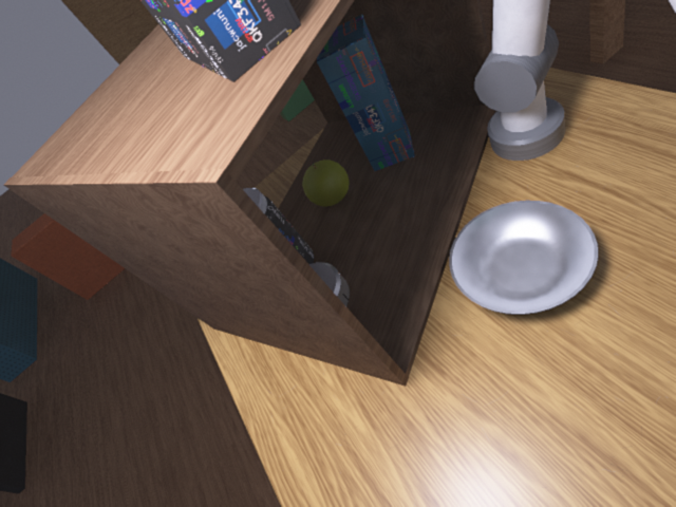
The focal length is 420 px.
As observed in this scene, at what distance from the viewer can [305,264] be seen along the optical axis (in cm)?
29.1

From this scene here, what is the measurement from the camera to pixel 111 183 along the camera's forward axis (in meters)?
0.29

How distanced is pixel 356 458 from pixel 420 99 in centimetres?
53.2

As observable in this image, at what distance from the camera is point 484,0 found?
7.434ft

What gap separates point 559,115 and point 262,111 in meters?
0.43

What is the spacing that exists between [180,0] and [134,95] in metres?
0.16

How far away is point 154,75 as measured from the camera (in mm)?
394

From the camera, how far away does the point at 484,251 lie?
49.1cm

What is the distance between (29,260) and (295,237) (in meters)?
2.06

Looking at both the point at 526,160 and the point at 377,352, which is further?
the point at 526,160

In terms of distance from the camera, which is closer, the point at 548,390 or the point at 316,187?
the point at 548,390

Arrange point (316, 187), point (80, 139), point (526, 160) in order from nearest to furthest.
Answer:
point (80, 139)
point (526, 160)
point (316, 187)

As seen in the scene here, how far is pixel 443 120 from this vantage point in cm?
65.7

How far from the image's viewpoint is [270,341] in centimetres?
53.4

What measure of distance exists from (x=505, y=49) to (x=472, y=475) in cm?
43.2

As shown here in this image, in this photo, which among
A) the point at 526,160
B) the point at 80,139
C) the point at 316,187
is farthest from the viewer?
the point at 316,187

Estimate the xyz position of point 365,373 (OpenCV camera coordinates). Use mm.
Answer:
(31, 134, 470)

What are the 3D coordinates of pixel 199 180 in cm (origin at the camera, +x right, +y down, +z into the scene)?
(-7.7, -4.1, 23.3)

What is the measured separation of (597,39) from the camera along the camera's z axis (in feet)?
5.10

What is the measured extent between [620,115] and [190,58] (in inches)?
20.02

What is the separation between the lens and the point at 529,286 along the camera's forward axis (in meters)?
0.45

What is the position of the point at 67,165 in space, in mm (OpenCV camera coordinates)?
(-229, -74, 354)
